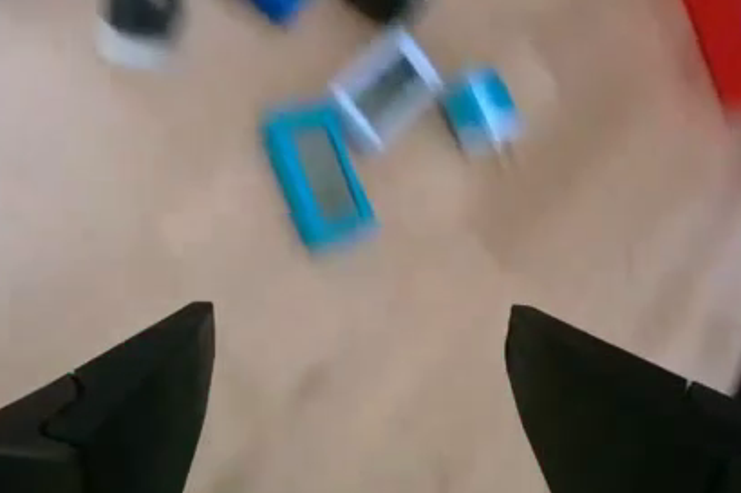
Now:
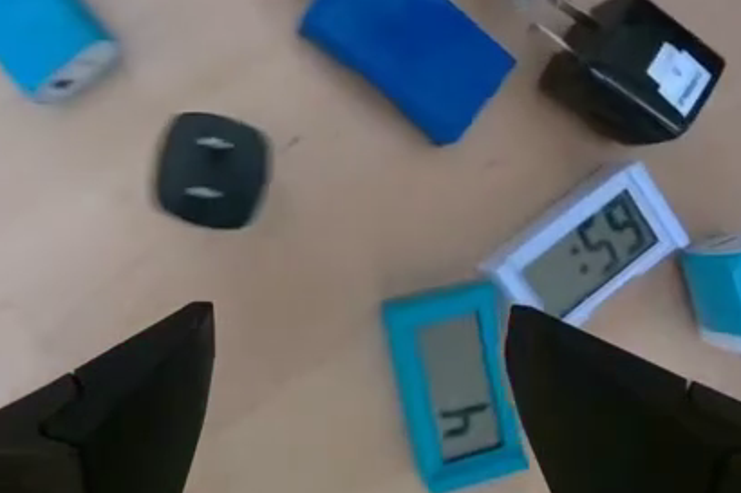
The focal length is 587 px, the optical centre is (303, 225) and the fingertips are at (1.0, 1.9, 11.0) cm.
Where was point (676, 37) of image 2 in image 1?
out of view
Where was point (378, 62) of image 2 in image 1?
out of view
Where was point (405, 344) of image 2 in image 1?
[284, 145]
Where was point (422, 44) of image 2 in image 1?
out of view
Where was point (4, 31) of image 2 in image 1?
out of view
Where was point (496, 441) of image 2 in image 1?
[354, 213]
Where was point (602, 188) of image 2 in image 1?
[389, 51]
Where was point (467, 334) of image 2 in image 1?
[324, 143]
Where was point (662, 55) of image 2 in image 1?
out of view
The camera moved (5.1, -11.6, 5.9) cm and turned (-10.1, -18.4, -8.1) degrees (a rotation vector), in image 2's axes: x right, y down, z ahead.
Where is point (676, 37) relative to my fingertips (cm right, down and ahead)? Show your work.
In image 1: out of view, so can't triangulate
Estimated depth ≈ 18.1 cm
Right of the camera ≈ 11.7 cm
Down from the camera ≈ -5.9 cm
From the fingertips = (right, down, depth) − fingertips = (11.7, -5.9, 18.1) − (1.0, 1.9, 11.0) = (10.7, -7.8, 7.1) cm
Is that point where the fingertips would close? no
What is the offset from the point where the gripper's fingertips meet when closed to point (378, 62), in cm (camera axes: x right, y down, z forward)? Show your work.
In image 1: out of view, so can't triangulate
Estimated depth ≈ 18.1 cm
Right of the camera = (x − centre x) × depth / focal length = (378 − 303) × 18.1 / 587 = 2.3 cm
Down from the camera = (y − centre y) × depth / focal length = (62 − 225) × 18.1 / 587 = -5.0 cm
From the fingertips = (right, down, depth) − fingertips = (2.3, -5.0, 18.1) − (1.0, 1.9, 11.0) = (1.3, -6.9, 7.1) cm
Is that point where the fingertips would close? no
